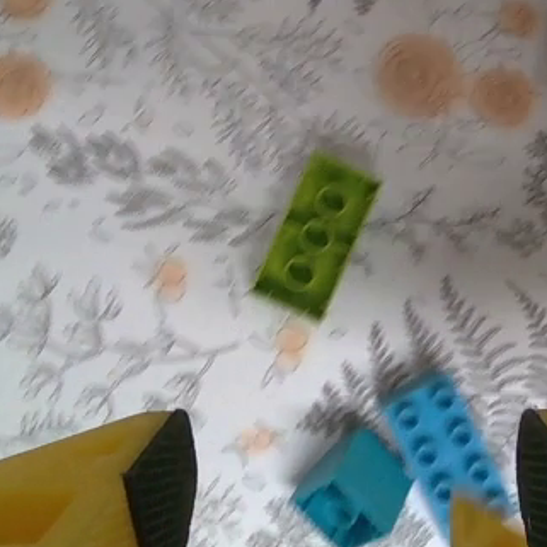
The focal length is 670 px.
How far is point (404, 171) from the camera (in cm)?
29.8
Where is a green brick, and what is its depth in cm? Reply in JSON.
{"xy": [317, 232], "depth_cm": 27.1}
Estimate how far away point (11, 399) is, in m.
0.268
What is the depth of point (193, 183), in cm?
28.6
